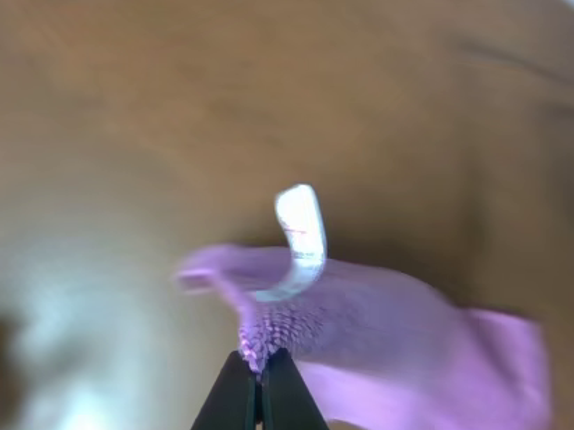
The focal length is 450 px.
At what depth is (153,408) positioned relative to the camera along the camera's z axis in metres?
0.340

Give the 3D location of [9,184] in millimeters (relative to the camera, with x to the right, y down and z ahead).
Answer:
(-233, -26, 360)

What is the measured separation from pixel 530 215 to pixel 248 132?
237mm

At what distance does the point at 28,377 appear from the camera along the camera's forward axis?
338 mm

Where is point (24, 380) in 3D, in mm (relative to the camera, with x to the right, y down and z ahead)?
(-207, 131, 338)

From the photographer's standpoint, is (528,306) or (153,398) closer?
(153,398)

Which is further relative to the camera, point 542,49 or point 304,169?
point 542,49

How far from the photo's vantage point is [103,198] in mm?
362

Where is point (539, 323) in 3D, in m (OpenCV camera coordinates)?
(0.196, 0.085, 0.365)

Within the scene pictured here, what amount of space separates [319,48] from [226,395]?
365 millimetres

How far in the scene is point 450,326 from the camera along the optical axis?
34.0 cm

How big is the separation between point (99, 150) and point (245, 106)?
128mm

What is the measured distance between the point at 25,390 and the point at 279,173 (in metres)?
0.265

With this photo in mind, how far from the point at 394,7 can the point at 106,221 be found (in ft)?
1.006

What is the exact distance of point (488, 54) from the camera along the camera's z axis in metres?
0.397

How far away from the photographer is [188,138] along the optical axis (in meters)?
0.373

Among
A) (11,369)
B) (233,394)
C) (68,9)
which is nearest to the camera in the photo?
(233,394)

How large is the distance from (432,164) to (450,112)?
4.9 centimetres

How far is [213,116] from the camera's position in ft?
1.236

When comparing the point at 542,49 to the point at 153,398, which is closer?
the point at 153,398

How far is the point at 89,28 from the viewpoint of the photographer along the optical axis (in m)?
0.383

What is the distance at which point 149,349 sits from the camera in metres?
0.346

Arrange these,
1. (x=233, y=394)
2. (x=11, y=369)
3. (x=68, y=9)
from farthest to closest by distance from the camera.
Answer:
(x=68, y=9)
(x=11, y=369)
(x=233, y=394)
